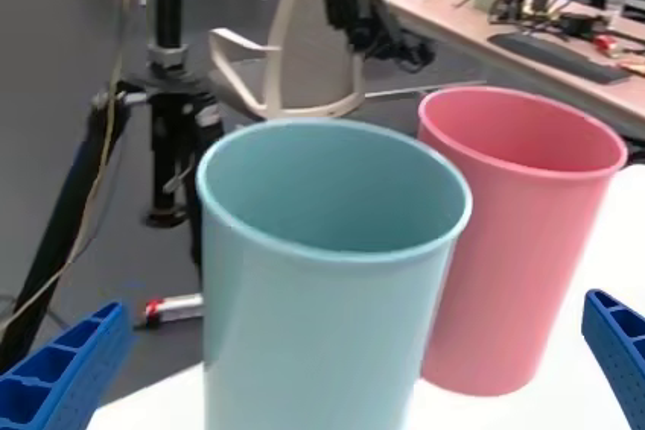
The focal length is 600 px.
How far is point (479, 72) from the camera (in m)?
4.14
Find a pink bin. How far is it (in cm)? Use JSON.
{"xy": [516, 256], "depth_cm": 43.6}
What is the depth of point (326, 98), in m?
2.10
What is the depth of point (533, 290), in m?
0.46
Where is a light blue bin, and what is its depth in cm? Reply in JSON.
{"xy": [330, 309], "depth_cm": 30.4}
